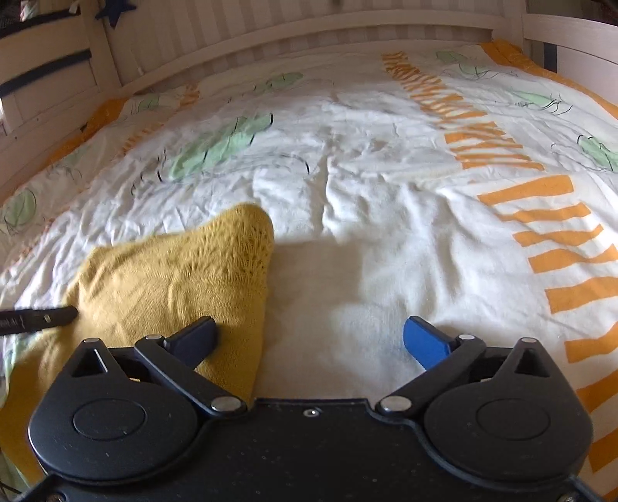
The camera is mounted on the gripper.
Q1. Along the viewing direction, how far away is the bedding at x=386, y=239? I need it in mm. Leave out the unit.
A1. 193

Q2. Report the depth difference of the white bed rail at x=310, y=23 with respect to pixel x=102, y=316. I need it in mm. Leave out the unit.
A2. 710

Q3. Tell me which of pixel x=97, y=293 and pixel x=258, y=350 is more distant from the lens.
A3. pixel x=97, y=293

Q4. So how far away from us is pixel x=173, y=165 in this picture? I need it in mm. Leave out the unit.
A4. 465

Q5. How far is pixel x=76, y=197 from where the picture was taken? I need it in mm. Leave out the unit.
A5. 518

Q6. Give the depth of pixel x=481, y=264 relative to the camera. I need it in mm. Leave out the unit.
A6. 154

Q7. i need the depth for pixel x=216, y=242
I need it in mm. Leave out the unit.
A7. 171

